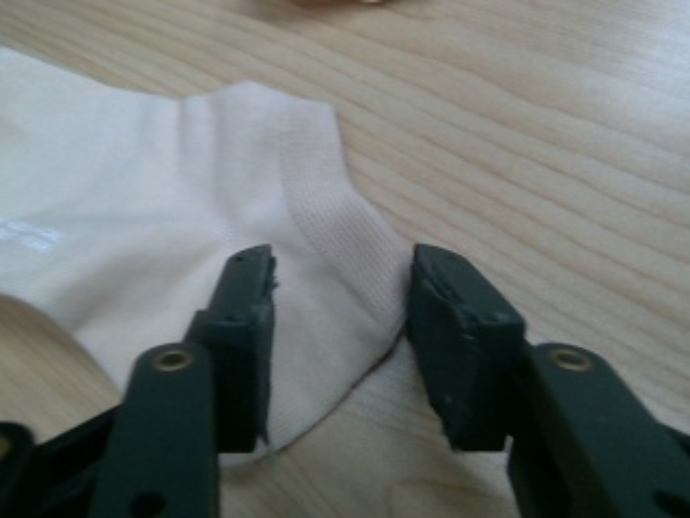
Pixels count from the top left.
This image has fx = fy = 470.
Can you tell me whether the spot at pixel (39, 26) or the spot at pixel (585, 337) is closer to the camera? spot at pixel (585, 337)
For this image, is the camera closer to the spot at pixel (46, 201) or not, when compared with the spot at pixel (665, 46)? True or false? true
Give the depth of the spot at pixel (326, 406) relative to the camera. [m] Digits only. 0.104
depth from camera for the spot at pixel (594, 154)
[m] Digits only. 0.131
